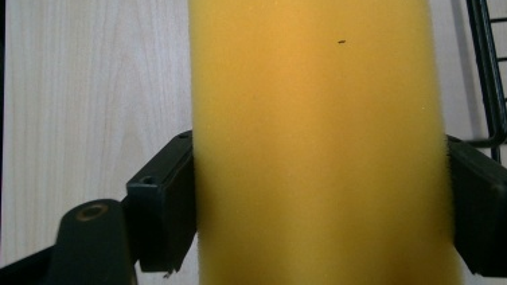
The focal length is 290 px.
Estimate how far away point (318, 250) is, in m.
0.067
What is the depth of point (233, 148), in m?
0.071
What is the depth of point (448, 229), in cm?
7.5
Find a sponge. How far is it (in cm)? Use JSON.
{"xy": [316, 124], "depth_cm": 6.7}
